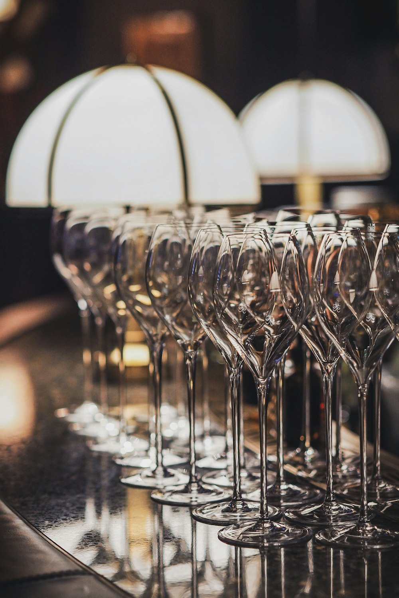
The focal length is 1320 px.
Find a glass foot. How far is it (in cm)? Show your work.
Location: (263, 534)
Edge pixels: (218, 535), (311, 534)
Apparent size = √((311 − 218)² + (535 − 534)²) = 93 px
Physical size ≈ 7.0 cm
Depth = focal length × physical size / apparent size = 1320 × 7.0 / 93 = 99.4 cm
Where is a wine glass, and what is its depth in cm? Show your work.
Location: (259, 345)
Edge pixels: (254, 232), (263, 546)
Apparent size = √((263 − 254)² + (546 − 232)²) = 314 px
Physical size ≈ 23.2 cm
Depth = focal length × physical size / apparent size = 1320 × 23.2 / 314 = 97.5 cm
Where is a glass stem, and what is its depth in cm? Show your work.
Location: (362, 454)
Edge pixels: (362, 384), (364, 524)
Apparent size = √((364 − 362)² + (524 − 384)²) = 140 px
Physical size ≈ 10.5 cm
Depth = focal length × physical size / apparent size = 1320 × 10.5 / 140 = 99.0 cm
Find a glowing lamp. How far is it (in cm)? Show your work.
Location: (131, 145)
Edge pixels: (13, 148), (244, 145)
Apparent size = √((244 − 13)² + (148 − 145)²) = 231 px
Physical size ≈ 25.1 cm
Depth = focal length × physical size / apparent size = 1320 × 25.1 / 231 = 143.4 cm
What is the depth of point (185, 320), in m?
1.111
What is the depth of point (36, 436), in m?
1.298
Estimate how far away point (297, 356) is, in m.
1.265
